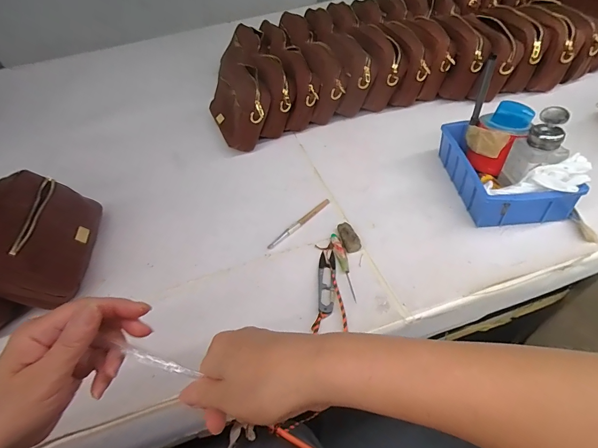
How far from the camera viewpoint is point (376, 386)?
0.583 ft

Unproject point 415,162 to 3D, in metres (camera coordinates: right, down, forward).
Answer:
(0.211, -0.112, 0.635)

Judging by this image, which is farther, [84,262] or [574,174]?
[84,262]

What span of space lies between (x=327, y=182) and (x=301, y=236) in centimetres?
13.0

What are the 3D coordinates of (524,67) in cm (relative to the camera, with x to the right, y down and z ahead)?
(46.5, -32.2, 72.4)

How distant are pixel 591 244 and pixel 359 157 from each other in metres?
0.373

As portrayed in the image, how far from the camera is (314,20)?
89.7cm

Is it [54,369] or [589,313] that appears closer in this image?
[54,369]

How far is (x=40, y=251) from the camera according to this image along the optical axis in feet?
1.506

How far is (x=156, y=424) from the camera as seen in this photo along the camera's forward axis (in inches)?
15.38

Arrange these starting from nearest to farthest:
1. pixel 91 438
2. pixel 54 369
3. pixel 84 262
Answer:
pixel 54 369 → pixel 91 438 → pixel 84 262

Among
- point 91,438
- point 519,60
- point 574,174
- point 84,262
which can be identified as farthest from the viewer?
point 519,60

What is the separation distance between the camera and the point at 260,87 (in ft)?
2.119

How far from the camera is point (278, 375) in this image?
0.199 metres

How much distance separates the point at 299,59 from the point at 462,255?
48.2cm

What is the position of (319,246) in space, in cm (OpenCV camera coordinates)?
(3.0, 3.3, 50.9)

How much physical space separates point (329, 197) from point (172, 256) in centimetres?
26.4

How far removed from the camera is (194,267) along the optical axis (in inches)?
19.98

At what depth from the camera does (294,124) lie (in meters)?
0.722

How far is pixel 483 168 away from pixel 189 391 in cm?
52.1

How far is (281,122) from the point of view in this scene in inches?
27.70

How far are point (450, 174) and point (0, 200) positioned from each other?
662 millimetres

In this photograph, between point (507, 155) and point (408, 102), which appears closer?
point (507, 155)
